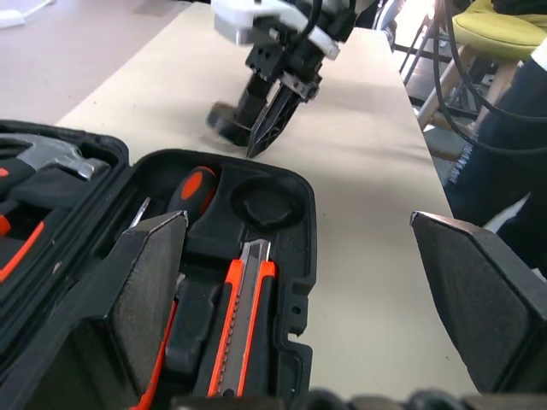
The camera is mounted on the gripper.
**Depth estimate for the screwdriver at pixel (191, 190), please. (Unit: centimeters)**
24.8 cm

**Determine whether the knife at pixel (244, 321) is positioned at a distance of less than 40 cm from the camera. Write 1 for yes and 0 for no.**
1

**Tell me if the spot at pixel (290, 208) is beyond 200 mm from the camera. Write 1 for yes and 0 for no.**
1

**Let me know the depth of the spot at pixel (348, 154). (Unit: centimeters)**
32.6 cm

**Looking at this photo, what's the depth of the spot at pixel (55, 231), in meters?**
0.202 m

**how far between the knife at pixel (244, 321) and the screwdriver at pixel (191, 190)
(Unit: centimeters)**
10.9 cm

